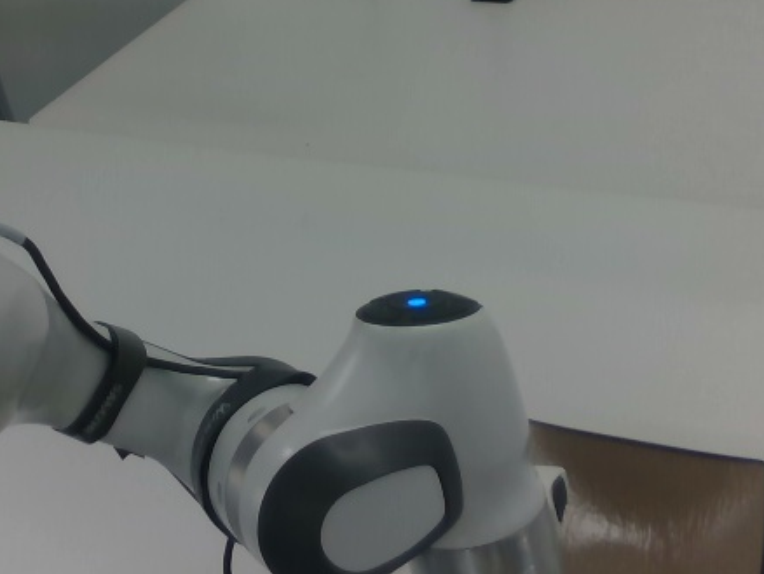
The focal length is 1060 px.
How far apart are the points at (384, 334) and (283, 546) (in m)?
0.12
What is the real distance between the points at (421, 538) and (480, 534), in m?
0.05
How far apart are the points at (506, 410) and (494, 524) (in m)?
0.06
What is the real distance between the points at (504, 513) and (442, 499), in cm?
5.5
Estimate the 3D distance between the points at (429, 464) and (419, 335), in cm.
6.5
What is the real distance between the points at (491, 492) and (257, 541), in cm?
13.3
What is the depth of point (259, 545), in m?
0.53
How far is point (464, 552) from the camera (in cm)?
57.8
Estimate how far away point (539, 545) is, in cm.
58.9
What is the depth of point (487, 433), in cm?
56.3
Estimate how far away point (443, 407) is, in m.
0.55
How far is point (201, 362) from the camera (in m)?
0.64
